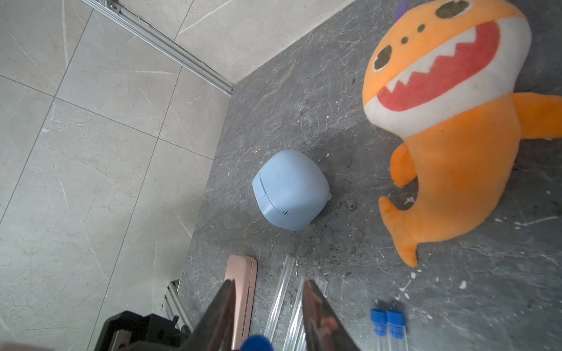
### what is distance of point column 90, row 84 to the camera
Roughly 55.5cm

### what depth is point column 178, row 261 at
Roughly 69.1cm

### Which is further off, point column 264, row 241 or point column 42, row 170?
Point column 42, row 170

